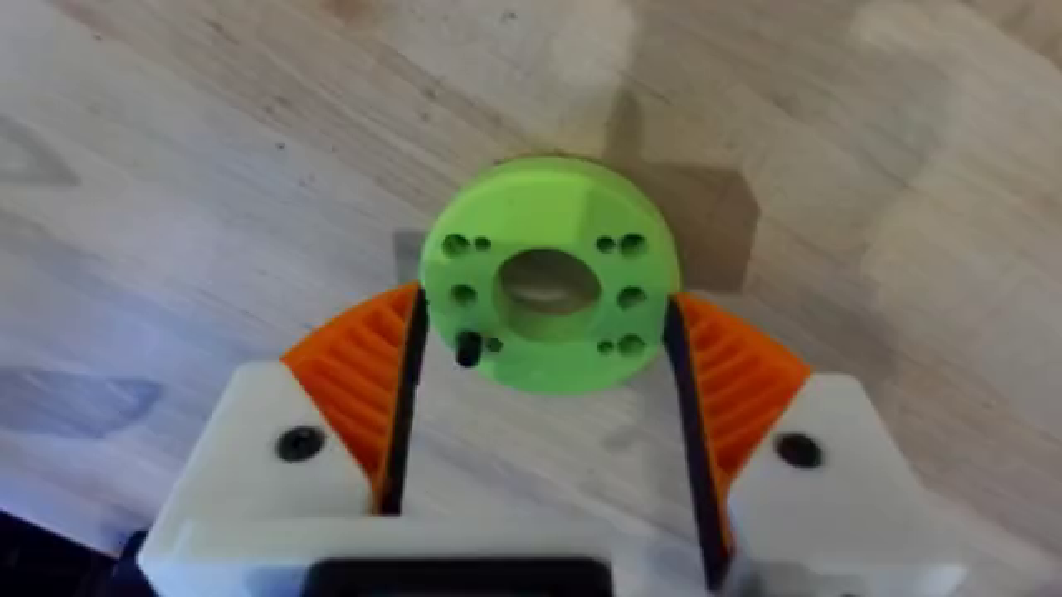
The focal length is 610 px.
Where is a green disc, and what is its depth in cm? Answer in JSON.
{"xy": [558, 325], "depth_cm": 22.3}
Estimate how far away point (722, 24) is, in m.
0.178
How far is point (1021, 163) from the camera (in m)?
0.186
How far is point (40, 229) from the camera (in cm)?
24.5
